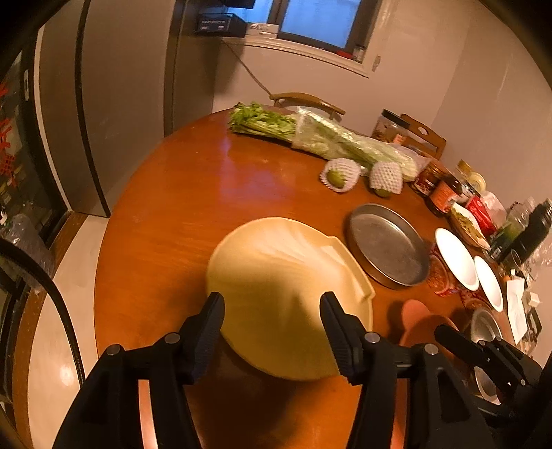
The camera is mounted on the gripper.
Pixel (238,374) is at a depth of 14 cm.
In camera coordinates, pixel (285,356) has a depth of 14 cm.
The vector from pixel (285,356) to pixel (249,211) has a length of 17 cm.
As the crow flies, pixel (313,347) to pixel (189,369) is 11 cm.
